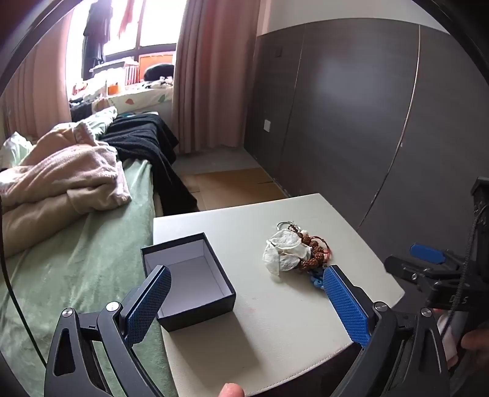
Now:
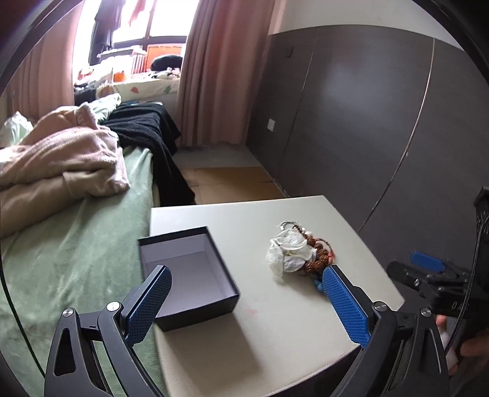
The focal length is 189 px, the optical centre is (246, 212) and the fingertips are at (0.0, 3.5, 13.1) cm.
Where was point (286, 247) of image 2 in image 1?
[281, 246]
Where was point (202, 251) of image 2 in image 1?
[202, 256]
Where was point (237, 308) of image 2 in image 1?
[236, 307]
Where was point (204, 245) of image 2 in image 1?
[203, 250]
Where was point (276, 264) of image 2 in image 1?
[272, 263]
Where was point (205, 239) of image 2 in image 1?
[203, 244]
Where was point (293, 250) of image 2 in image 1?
[288, 249]
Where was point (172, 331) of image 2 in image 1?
[176, 331]
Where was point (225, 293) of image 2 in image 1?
[224, 294]
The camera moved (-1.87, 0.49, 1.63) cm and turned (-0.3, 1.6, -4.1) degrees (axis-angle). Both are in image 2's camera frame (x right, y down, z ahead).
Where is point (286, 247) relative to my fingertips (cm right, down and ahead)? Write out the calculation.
In image 1: (281, 246)
Lens distortion: small
With the camera's turn undone = (281, 246) rotated by (0.3, -1.6, 4.1) degrees = (273, 247)
Parallax in x = 273 − 286 = -13 px
Pixels from centre = 273 − 246 = 27 px
Depth = (focal length × move right − pixels from centre × move ahead) ÷ parallax = (189 × (-1.87) − 27 × 1.63) ÷ (-13) = (-353.43 − 44.01) ÷ (-13) = -397.44 ÷ (-13) = 30.6 cm
Right of the camera ≈ 6.8 cm
Down from the camera ≈ 5.8 cm
From the fingertips = (right, down, depth) − fingertips = (6.8, 5.8, 30.6) − (0.0, 3.5, 13.1) = (6.8, 2.3, 17.5) cm
Between the fingers? no
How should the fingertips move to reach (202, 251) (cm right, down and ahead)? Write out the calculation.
In image 1: (202, 256)
Lens distortion: small
With the camera's turn undone = (202, 256) rotated by (0.3, -1.6, 4.1) degrees = (193, 252)
Parallax in x = 193 − 202 = -9 px, too small to triangulate
Depth ≈ 28.7 cm
Right of the camera ≈ -6.8 cm
Down from the camera ≈ 6.2 cm
From the fingertips = (right, down, depth) − fingertips = (-6.8, 6.2, 28.7) − (0.0, 3.5, 13.1) = (-6.8, 2.7, 15.6) cm
Between the fingers? no
